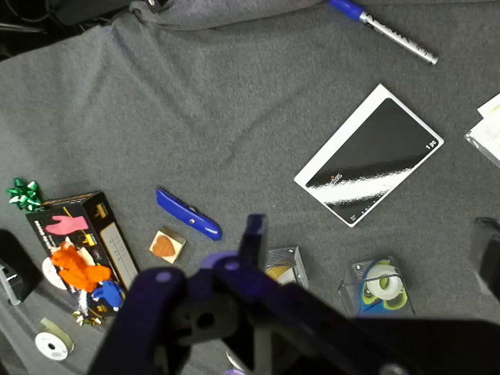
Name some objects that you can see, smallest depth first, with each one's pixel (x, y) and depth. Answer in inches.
black and white card: [383, 142], 22.3 in
ribbon spool: [394, 285], 23.6 in
blue box cutter: [187, 214], 26.6 in
orange toy figure: [75, 271], 28.4 in
green gift bow: [26, 197], 29.1 in
ribbon spool: [49, 271], 31.6 in
ribbon spool: [55, 345], 35.5 in

